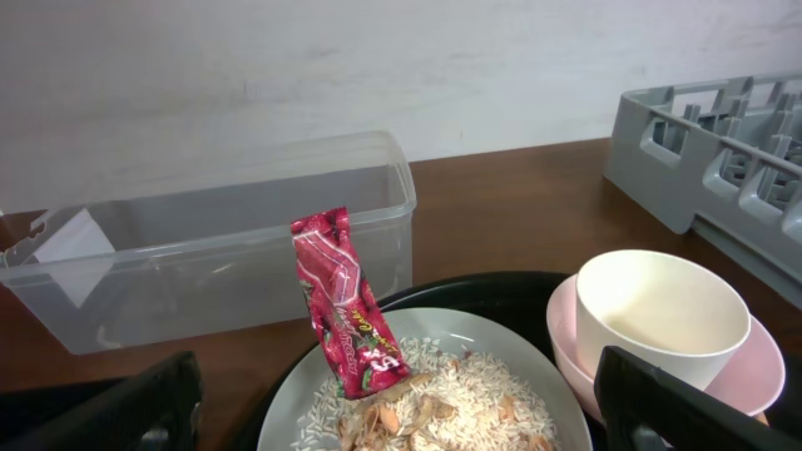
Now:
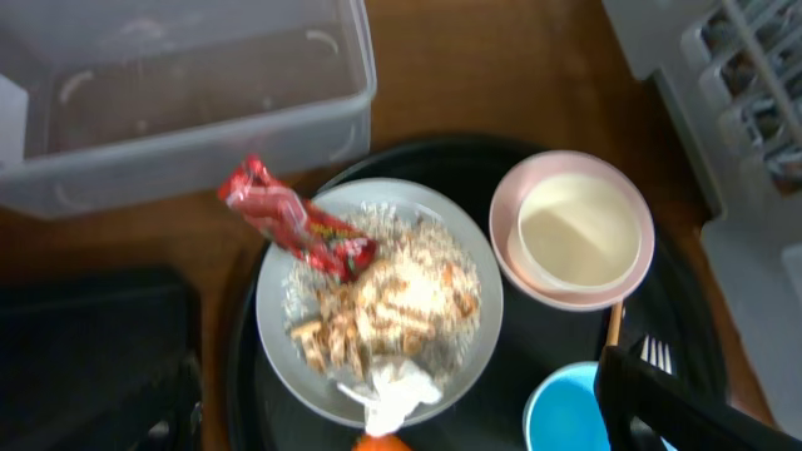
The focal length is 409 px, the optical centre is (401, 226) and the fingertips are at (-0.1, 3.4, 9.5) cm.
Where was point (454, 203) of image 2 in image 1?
[507, 329]
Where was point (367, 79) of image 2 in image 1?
[408, 197]
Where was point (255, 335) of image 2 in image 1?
out of view
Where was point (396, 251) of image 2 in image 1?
[440, 374]
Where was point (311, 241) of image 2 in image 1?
[343, 325]
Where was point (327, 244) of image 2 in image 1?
[354, 342]
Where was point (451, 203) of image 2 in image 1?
[504, 328]
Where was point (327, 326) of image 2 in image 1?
out of view
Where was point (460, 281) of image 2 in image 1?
[525, 416]
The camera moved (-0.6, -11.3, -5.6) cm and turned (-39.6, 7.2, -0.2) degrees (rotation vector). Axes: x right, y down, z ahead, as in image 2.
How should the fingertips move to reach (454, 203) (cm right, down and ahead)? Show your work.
Match in image 1: (507, 329)
Lens distortion: small
Without the rotation = (507, 329) rotated by (39.6, -7.2, 0.2) degrees = (457, 32)
Parallax in y = 32 - 203 = -171 px
Pixels from centre = 32 - 226 = -194 px
Depth = (focal length · move down - pixels from centre · move ahead) / parallax = (409 · (-11.3) - (-194) · (-5.6)) / (-171) = (-4621.7 - 1086.4) / (-171) = -5708.1 / (-171) = 33.4 cm
Right of the camera = (x - centre x) · depth / focal length = (454 - 401) · 33.4 / 409 = 4.3 cm
Down from the camera = (y - centre y) · depth / focal length = (203 - 226) · 33.4 / 409 = -1.9 cm
From the fingertips = (right, down, depth) - fingertips = (4.3, -1.9, 33.4) - (-0.1, 3.4, 9.5) = (4.4, -5.3, 23.9) cm
Would closing now pinch that exact spot? no
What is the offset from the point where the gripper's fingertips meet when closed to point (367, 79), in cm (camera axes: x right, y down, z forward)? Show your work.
Match in image 1: (408, 197)
Lens distortion: small
Without the rotation = (408, 197) rotated by (39.6, -7.2, 0.2) degrees = (347, -167)
Parallax in y = -167 - 79 = -246 px
Pixels from centre = -167 - 226 = -393 px
Depth = (focal length · move down - pixels from centre · move ahead) / parallax = (409 · (-11.3) - (-393) · (-5.6)) / (-246) = (-4621.7 - 2200.8) / (-246) = -6822.5 / (-246) = 27.7 cm
Right of the camera = (x - centre x) · depth / focal length = (367 - 401) · 27.7 / 409 = -2.3 cm
Down from the camera = (y - centre y) · depth / focal length = (79 - 226) · 27.7 / 409 = -10.0 cm
From the fingertips = (right, down, depth) - fingertips = (-2.3, -10.0, 27.7) - (-0.1, 3.4, 9.5) = (-2.2, -13.4, 18.2) cm
Would closing now pinch that exact spot? no
